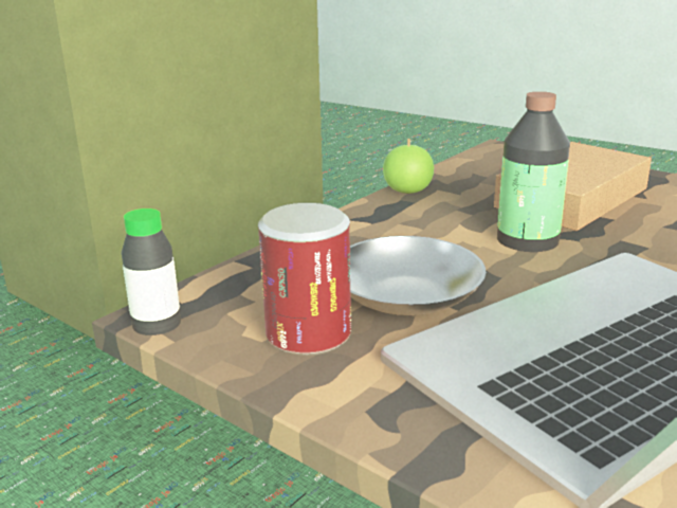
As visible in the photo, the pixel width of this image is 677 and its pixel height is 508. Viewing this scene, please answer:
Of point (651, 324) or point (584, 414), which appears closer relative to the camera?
point (584, 414)

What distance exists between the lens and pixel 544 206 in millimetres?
783

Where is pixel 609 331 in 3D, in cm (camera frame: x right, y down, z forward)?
(22.6, 6.5, 62.9)

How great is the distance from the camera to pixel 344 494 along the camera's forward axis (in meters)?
1.36

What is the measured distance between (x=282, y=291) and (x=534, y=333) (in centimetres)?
21.3

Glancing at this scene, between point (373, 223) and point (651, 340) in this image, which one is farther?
point (373, 223)

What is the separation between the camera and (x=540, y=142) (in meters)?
0.76

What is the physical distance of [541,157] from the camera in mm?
761

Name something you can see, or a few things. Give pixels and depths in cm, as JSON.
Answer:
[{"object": "bowl", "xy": [413, 274], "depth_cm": 75.2}, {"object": "bottle", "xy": [533, 178], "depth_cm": 77.1}, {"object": "can", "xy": [306, 277], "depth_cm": 59.4}]

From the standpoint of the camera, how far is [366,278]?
0.74m

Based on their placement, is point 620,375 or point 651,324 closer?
point 620,375

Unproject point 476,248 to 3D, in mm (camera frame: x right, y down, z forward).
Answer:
(149, -6, 817)

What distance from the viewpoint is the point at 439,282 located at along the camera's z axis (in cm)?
73.6

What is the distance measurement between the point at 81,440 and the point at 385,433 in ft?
3.76

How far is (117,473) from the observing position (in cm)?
142.1

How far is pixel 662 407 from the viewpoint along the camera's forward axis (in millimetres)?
534

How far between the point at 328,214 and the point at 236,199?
1.42 meters

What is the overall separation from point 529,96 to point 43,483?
3.731 ft
